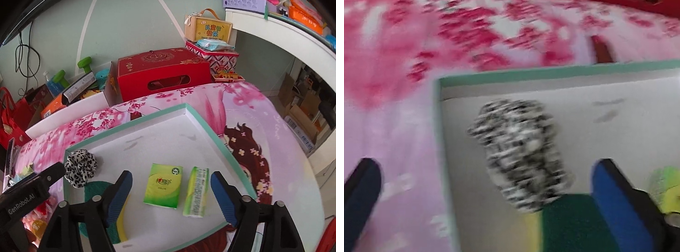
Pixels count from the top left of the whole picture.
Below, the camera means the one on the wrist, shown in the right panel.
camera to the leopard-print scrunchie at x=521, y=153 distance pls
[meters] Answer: ~0.15m.
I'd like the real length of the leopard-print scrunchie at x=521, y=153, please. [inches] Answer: ~3in.
